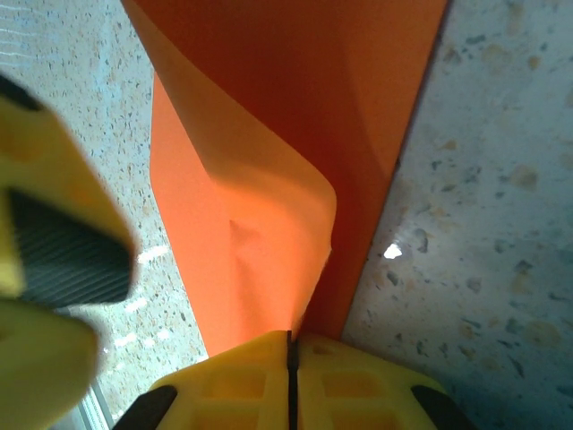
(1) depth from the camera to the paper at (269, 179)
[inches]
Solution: 3.4 inches
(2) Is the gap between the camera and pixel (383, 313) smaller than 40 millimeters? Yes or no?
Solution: no
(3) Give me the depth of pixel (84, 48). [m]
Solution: 0.165 meters
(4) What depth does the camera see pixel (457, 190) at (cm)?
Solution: 5.9 centimeters
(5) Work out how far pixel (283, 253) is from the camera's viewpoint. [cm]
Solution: 9.1 centimeters
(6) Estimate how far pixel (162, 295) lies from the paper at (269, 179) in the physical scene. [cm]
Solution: 9.7 centimeters
